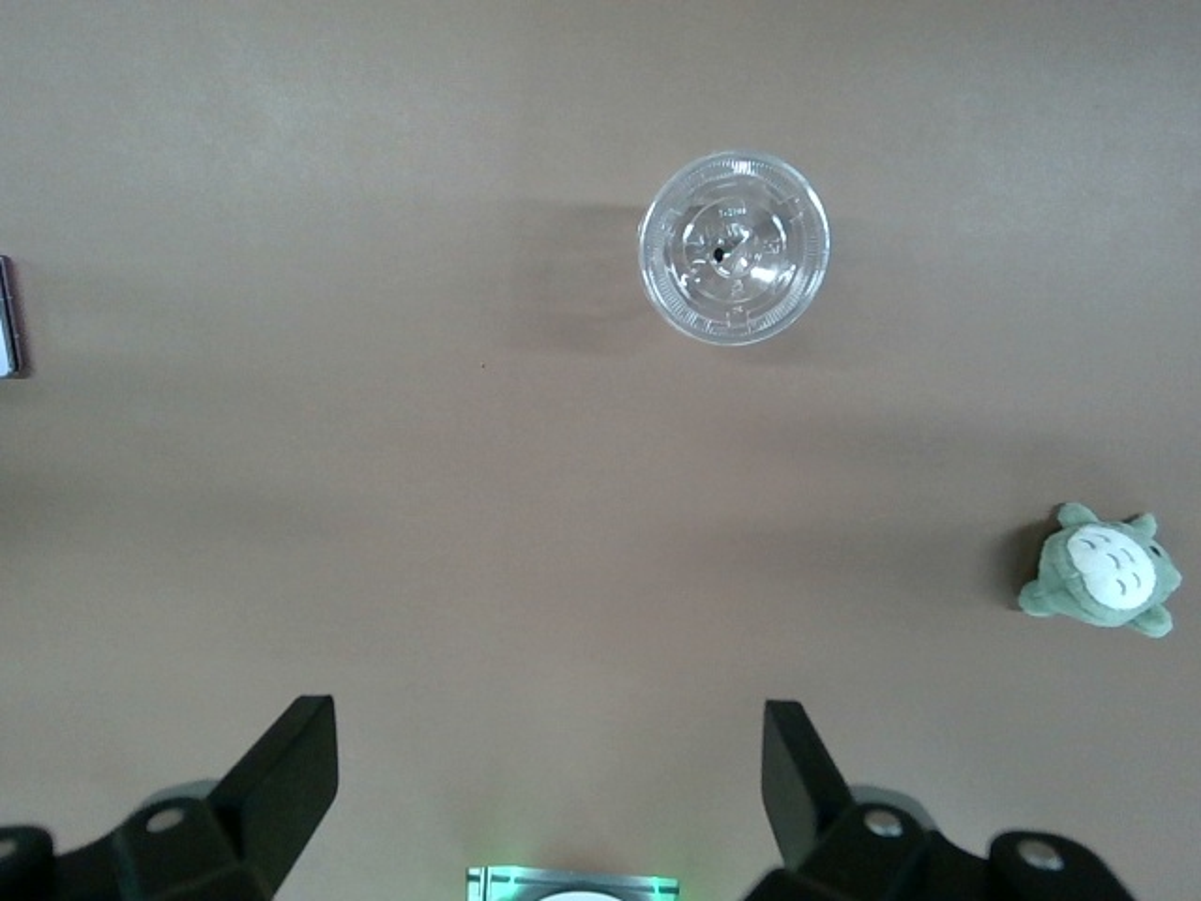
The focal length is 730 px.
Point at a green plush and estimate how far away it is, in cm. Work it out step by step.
Position in the image: (1102, 571)
Edges: (1094, 624), (1112, 522)
Size in pixels = √((1112 - 1094)² + (624 - 522)²) = 104 px
True size ≈ 7.6 cm
Distance = focal length × true size / size in pixels = 730 × 7.6 / 104 = 53.3 cm
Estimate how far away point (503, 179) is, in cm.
50.0
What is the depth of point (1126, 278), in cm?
51.9
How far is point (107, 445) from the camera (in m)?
0.554
